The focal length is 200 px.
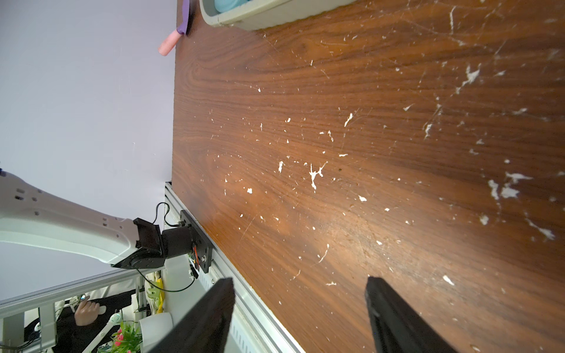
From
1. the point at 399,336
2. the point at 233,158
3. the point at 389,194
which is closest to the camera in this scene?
the point at 399,336

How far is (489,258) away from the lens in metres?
0.124

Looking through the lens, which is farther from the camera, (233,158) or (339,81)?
(233,158)

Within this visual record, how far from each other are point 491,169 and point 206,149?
0.426m

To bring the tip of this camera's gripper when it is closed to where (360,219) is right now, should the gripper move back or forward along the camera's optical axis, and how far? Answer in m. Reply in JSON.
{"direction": "forward", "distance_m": 0.089}

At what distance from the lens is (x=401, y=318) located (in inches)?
2.58

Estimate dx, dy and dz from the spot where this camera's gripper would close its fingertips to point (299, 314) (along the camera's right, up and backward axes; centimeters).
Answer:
(1.3, -10.7, -14.9)

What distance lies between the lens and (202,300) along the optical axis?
0.076 metres

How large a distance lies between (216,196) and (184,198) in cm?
20.2

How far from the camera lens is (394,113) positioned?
0.160 meters

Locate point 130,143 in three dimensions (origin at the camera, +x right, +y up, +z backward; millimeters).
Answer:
(-487, 98, -609)

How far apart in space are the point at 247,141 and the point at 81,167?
580mm

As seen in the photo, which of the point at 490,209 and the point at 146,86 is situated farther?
the point at 146,86

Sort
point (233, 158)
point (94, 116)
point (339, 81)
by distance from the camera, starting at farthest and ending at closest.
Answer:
point (94, 116)
point (233, 158)
point (339, 81)

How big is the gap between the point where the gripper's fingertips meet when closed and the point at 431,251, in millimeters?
116

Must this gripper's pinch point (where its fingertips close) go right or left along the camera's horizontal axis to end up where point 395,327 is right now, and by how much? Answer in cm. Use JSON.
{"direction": "right", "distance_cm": 3.6}

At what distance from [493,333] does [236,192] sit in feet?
1.024

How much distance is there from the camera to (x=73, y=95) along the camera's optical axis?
51.8 centimetres

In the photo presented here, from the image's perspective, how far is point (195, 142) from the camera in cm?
46.4

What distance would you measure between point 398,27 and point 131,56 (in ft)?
2.323

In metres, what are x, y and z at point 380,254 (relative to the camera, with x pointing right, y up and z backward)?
(0.080, -0.062, -0.172)

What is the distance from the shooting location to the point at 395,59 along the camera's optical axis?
0.521ft

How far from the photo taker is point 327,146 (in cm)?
20.6

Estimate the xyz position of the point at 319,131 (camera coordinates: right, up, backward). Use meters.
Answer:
(0.033, 0.046, -0.213)

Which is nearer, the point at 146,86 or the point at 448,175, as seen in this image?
the point at 448,175

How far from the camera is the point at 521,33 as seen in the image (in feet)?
0.366

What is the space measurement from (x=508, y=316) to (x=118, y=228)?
0.535m
